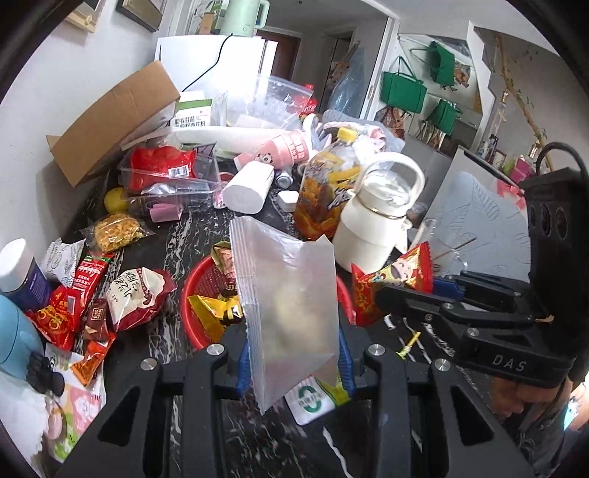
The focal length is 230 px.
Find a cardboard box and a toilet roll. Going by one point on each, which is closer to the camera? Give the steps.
Cardboard box: pixel (140, 105), depth ≈ 23.3 cm
Toilet roll: pixel (246, 191), depth ≈ 39.9 cm
Depths: 23.3 < 39.9
Answer: cardboard box
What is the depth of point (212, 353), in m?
0.07
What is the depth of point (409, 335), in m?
0.29
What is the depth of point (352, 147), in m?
0.33
